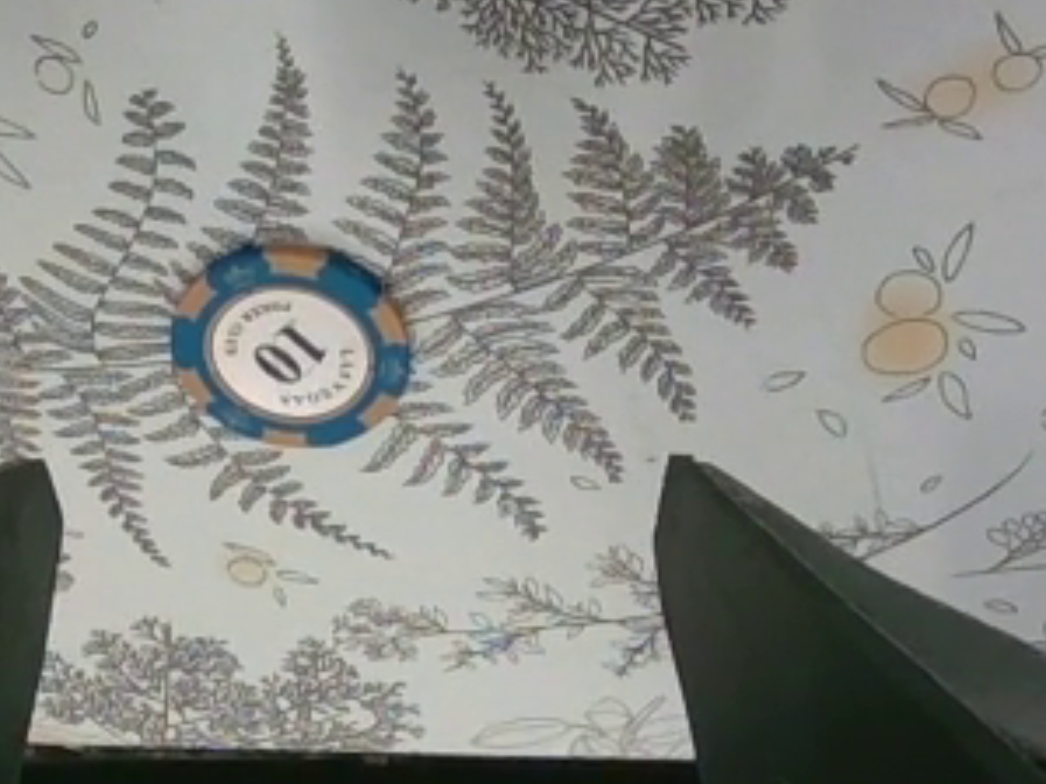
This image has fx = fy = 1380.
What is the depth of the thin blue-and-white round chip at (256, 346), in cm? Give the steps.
True size ≈ 3.9 cm
Endpoints: (173, 346), (407, 346)
Apparent size = 407 − 173 = 234 px
Distance = focal length × true size ÷ apparent size = 1380 × 3.9 ÷ 234 = 23.0 cm
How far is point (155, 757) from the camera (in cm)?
30.2
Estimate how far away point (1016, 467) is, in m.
0.227
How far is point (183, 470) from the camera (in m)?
0.249
